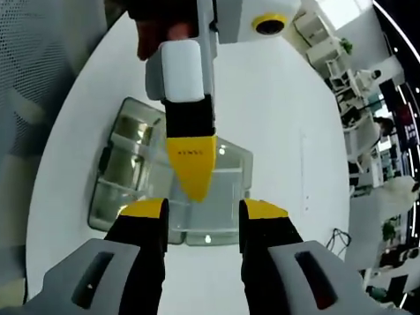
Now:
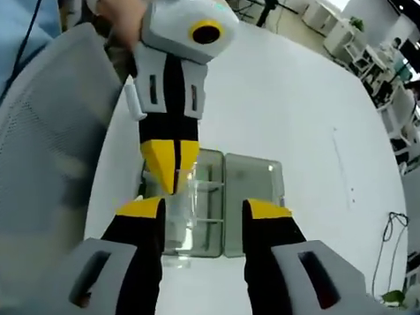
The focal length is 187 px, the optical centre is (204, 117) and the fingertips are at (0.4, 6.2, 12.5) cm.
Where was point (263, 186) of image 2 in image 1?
[231, 174]
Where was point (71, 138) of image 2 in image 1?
[34, 77]
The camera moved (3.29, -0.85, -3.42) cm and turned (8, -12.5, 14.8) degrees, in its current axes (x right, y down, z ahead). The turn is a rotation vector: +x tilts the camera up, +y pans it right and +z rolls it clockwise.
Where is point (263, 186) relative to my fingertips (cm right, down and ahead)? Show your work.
In image 1: (231, 174)
Lens distortion: too large to triangulate
Estimated depth ~ 29.5 cm
Right of the camera ~ 10.2 cm
Down from the camera ~ 11.9 cm
From the fingertips = (right, down, depth) - fingertips = (10.2, 11.9, 29.5) - (0.4, 6.2, 12.5) = (9.8, 5.7, 17.0) cm
Between the fingers? no
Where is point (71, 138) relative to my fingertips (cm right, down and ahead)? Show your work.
In image 1: (34, 77)
Lens distortion: too large to triangulate
Estimated depth ~ 25.1 cm
Right of the camera ~ -21.7 cm
Down from the camera ~ 3.5 cm
From the fingertips = (right, down, depth) - fingertips = (-21.7, 3.5, 25.1) - (0.4, 6.2, 12.5) = (-22.1, -2.7, 12.6) cm
Between the fingers? no
